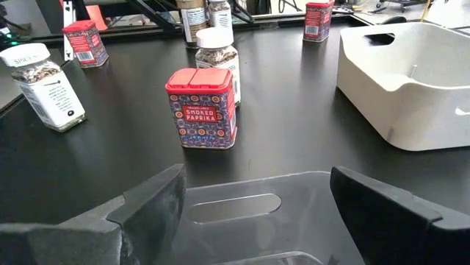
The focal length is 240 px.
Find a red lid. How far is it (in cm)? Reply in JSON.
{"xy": [206, 80], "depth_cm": 25.2}
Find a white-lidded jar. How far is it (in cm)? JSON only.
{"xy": [38, 76], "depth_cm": 30.1}
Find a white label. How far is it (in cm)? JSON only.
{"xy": [49, 94], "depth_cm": 31.4}
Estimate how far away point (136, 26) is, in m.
0.739
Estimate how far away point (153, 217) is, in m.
0.078
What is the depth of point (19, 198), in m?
0.256
